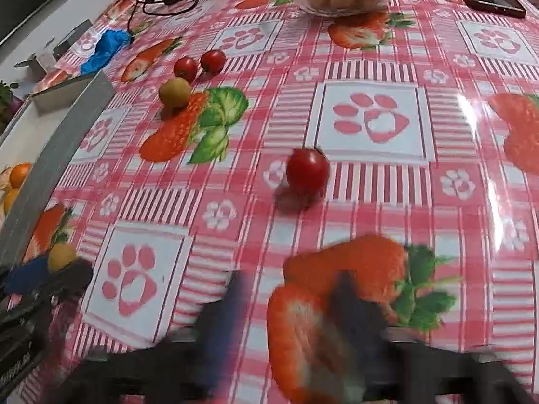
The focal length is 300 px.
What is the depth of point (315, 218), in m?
0.15
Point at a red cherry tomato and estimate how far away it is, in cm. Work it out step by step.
Position in the image: (307, 169)
Edge pixels: (308, 148), (308, 195)
Size in pixels = 195 - 148 = 47 px
Real size ≈ 2.3 cm
Depth = focal length · real size / size in pixels = 300 · 2.3 / 47 = 14.7 cm
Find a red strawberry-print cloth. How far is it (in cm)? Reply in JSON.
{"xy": [441, 66], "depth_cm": 18.7}
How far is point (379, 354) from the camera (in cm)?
7.0
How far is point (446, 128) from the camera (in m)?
0.16
